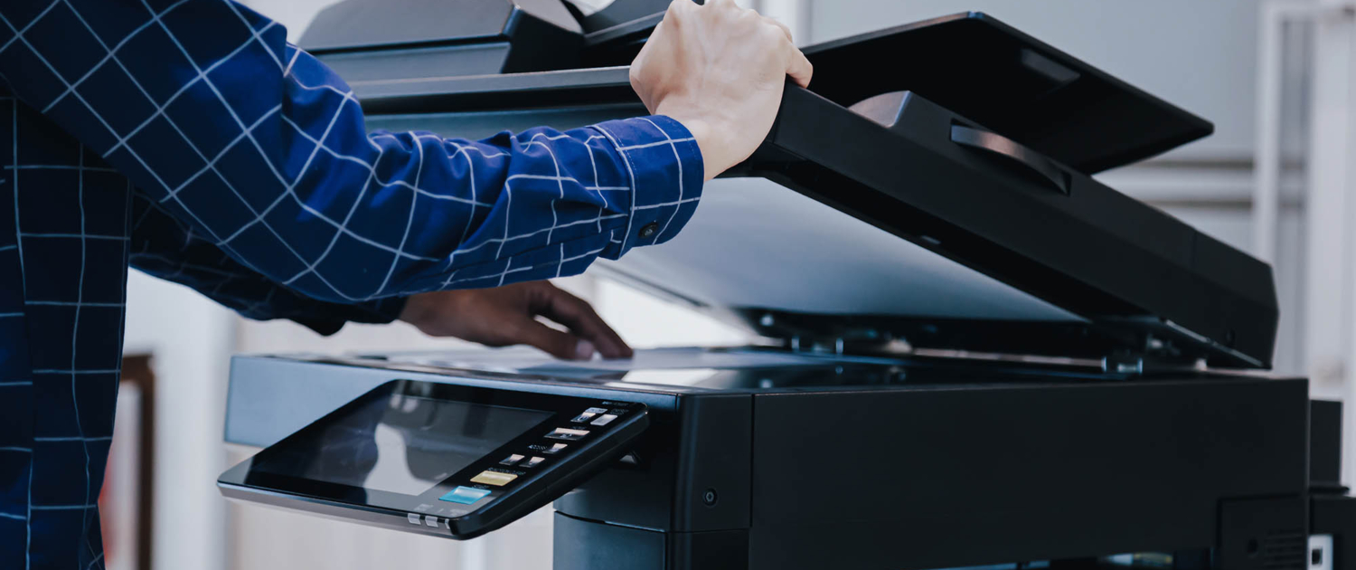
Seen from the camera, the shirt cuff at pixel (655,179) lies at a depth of 99.0 cm.
